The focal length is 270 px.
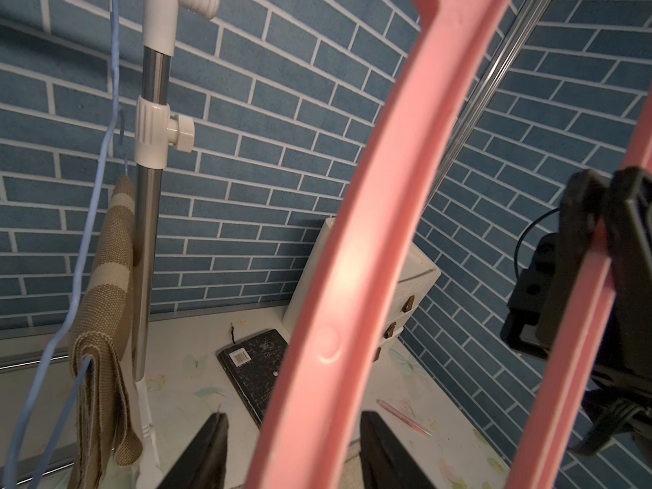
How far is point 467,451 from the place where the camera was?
0.617 m

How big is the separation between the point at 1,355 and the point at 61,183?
0.268 meters

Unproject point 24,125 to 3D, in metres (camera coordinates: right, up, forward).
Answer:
(-0.384, 0.143, 0.315)

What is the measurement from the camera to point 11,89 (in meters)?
0.296

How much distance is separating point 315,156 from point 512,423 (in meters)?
0.748

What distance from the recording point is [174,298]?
1.876 ft

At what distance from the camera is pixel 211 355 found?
0.518 metres

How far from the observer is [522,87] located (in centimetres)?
70.8

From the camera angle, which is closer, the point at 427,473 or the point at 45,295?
the point at 45,295

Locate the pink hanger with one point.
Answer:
(335,296)

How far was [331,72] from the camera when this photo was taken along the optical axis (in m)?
0.504

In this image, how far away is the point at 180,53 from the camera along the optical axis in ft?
1.199

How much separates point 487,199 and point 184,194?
2.345ft

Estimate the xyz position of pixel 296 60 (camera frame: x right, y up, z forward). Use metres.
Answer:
(-0.052, 0.277, 0.459)

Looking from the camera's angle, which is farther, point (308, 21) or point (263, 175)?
point (263, 175)

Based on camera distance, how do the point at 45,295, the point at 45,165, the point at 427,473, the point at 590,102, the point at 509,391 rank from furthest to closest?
the point at 509,391
the point at 590,102
the point at 427,473
the point at 45,295
the point at 45,165

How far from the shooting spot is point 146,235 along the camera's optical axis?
270mm

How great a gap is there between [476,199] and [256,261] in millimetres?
586
